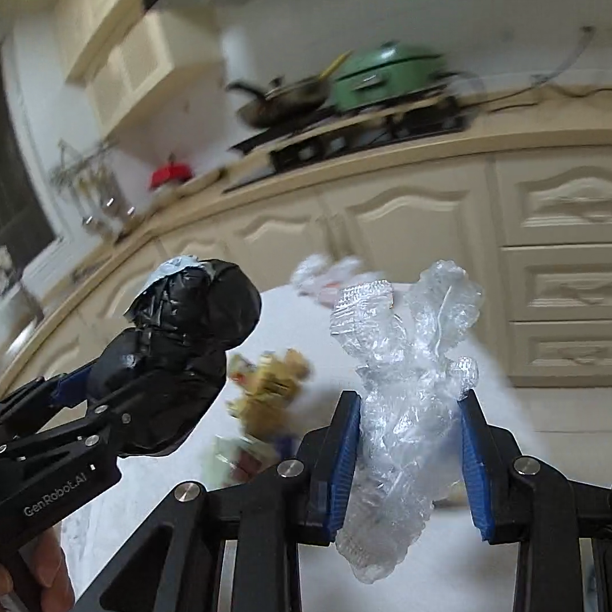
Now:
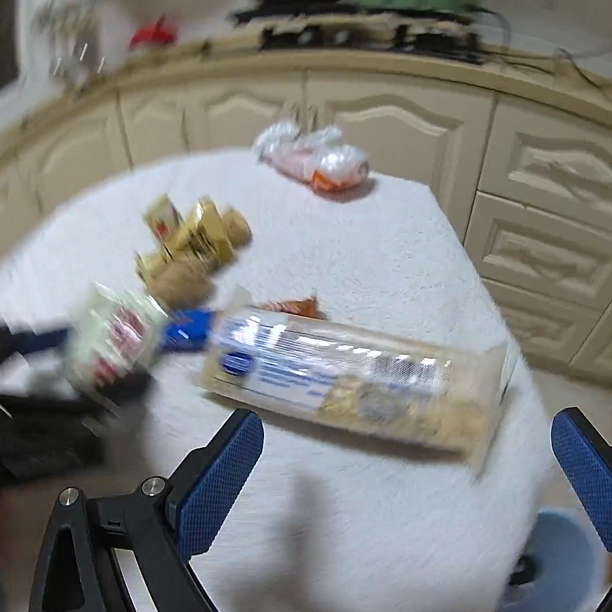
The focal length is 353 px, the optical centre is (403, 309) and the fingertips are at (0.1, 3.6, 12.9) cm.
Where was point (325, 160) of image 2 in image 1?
[352, 292]
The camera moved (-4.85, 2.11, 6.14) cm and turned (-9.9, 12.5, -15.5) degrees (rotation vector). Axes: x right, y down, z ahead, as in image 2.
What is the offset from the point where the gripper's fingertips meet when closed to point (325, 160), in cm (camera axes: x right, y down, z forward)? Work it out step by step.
Same point in image 1: (352, 292)
Lens distortion: too large to triangulate
Estimated depth ≈ 27.0 cm
Right of the camera ≈ -6.5 cm
Down from the camera ≈ -12.4 cm
From the fingertips = (right, down, depth) − fingertips = (-6.5, -12.4, 27.0) − (0.1, 3.6, 12.9) = (-6.6, -16.0, 14.1) cm
Is that point where the fingertips would close? no
